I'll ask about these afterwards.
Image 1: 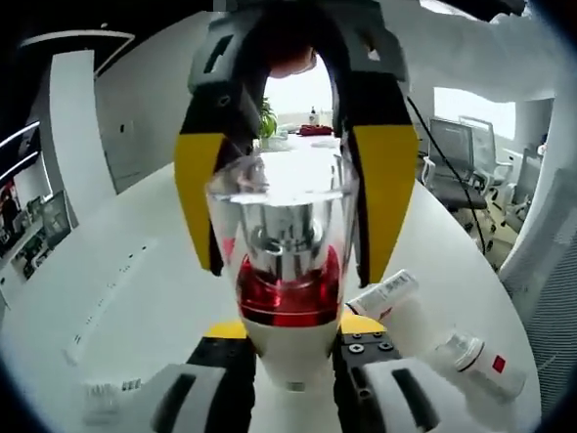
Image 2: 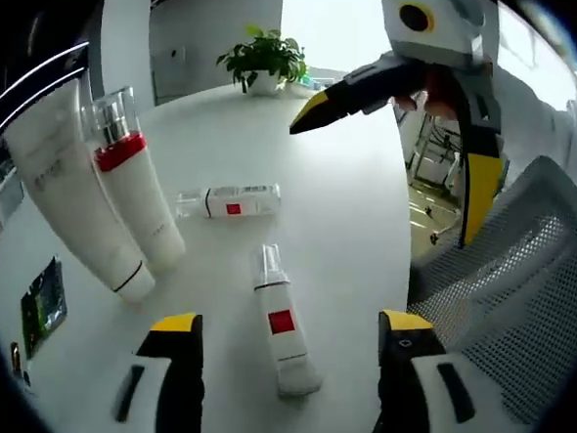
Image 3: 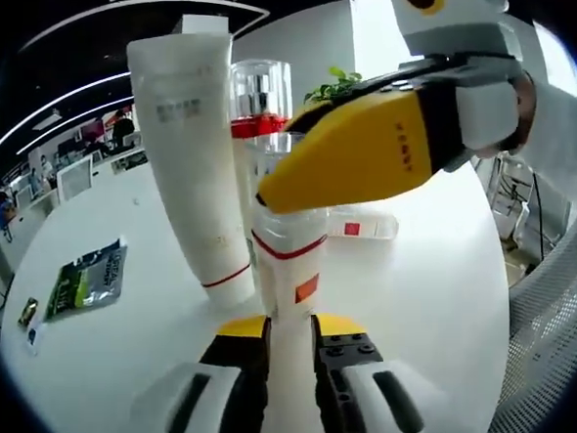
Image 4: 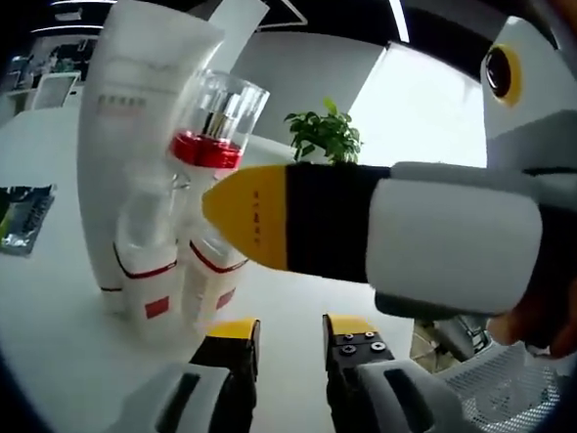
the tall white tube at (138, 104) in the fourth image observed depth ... 5.7 centimeters
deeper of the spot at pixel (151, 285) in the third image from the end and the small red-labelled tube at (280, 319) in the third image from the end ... the spot at pixel (151, 285) in the third image from the end
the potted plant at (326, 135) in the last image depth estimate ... 84.7 centimeters
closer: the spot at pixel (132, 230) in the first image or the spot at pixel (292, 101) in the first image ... the spot at pixel (132, 230) in the first image
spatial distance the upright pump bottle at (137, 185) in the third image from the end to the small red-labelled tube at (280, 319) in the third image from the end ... 13.3 centimeters
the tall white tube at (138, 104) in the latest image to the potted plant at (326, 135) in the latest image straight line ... 87.8 centimeters
